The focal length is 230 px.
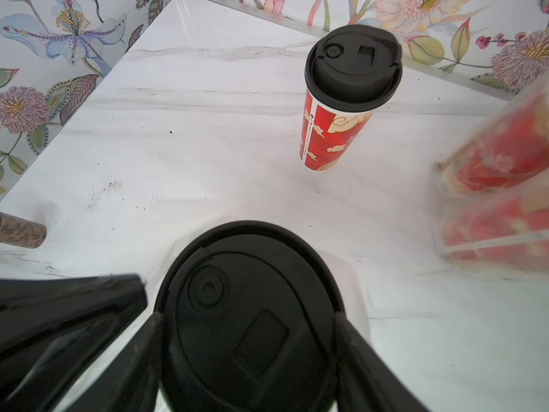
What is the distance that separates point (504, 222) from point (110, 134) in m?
0.568

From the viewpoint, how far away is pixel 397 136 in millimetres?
404

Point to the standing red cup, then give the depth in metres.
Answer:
(330, 139), 0.280 metres

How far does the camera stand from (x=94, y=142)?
39.0cm

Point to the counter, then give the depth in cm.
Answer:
(173, 143), 39.3 cm

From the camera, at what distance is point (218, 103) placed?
1.372ft

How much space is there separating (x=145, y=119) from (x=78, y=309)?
0.425 m

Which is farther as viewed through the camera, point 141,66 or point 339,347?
point 141,66

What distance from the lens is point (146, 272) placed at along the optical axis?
0.331 m

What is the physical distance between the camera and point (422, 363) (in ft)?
1.036

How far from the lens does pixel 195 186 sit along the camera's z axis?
0.371 metres

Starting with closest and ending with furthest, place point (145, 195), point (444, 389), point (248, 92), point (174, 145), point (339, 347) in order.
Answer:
point (339, 347) < point (444, 389) < point (145, 195) < point (174, 145) < point (248, 92)

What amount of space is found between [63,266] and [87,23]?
45.6 centimetres

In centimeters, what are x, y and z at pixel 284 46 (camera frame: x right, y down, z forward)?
(1.8, -29.9, 45.8)

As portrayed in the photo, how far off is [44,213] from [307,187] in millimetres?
453

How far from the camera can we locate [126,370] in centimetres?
5.7

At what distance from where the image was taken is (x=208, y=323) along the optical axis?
0.264 ft

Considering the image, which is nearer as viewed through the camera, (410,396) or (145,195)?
(410,396)

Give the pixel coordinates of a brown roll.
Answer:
[13,230]

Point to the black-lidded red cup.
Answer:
(248,321)

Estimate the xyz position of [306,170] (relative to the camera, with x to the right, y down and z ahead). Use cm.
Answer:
(4.8, -5.5, 38.3)
